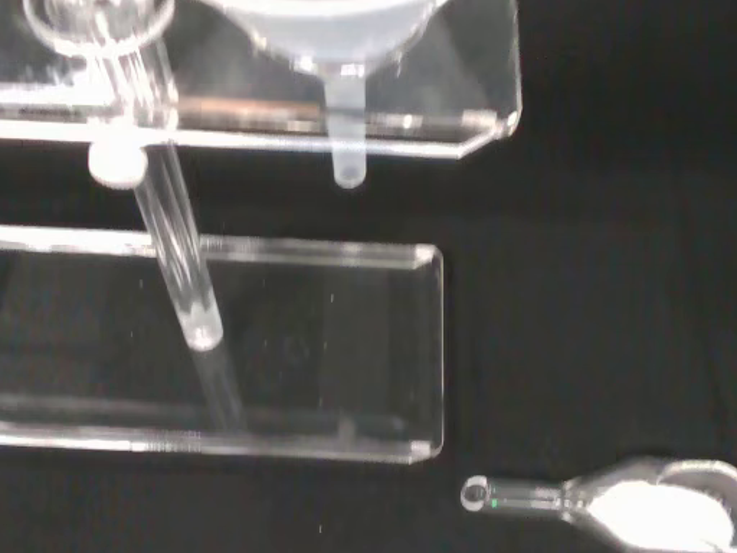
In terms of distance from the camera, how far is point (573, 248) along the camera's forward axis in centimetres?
39.4

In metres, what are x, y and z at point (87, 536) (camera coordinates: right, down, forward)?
(-0.103, 0.095, 0.322)

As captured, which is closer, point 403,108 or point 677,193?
point 403,108

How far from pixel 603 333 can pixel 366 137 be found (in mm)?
211

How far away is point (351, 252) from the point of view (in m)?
0.389

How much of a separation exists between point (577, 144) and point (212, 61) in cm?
26.5

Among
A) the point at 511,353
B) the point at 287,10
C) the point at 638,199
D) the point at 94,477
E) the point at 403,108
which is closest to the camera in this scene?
the point at 287,10

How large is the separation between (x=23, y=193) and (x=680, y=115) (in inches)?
12.36

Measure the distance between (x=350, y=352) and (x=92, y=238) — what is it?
127mm

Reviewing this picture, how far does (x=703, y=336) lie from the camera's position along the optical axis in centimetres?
37.3

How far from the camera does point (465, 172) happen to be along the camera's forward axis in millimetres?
415

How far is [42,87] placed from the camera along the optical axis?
0.195 m

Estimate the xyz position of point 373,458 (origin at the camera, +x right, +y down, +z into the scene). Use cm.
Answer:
(0.2, 7.0, 34.0)

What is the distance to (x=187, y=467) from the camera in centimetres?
33.6

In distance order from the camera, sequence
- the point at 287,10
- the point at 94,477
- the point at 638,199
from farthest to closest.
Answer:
1. the point at 638,199
2. the point at 94,477
3. the point at 287,10

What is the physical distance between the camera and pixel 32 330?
363mm

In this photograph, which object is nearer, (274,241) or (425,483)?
(425,483)

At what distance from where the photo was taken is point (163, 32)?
7.90 inches

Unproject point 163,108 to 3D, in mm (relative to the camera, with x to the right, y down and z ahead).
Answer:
(-46, -38, 195)

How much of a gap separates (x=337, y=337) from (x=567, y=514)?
0.113 m

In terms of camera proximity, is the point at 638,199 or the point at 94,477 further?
the point at 638,199

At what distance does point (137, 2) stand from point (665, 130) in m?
0.303

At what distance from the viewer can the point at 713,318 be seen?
1.239 ft
